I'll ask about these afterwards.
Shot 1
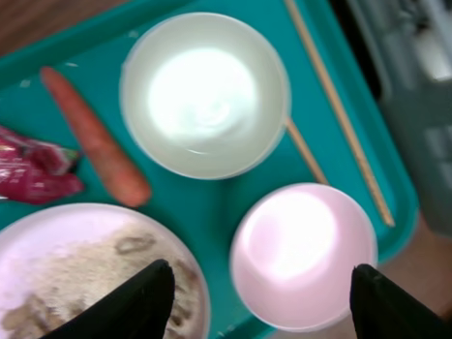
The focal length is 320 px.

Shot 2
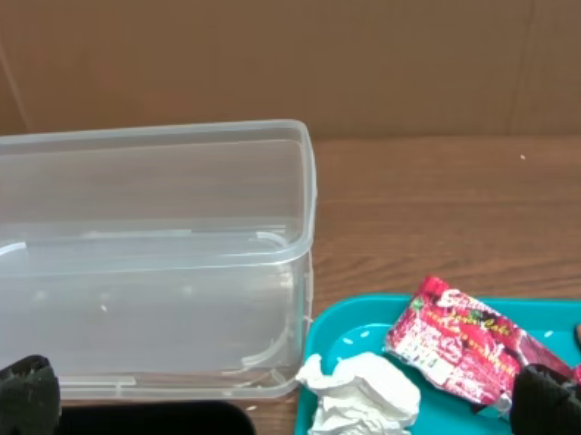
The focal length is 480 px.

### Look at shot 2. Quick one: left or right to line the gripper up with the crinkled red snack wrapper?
right

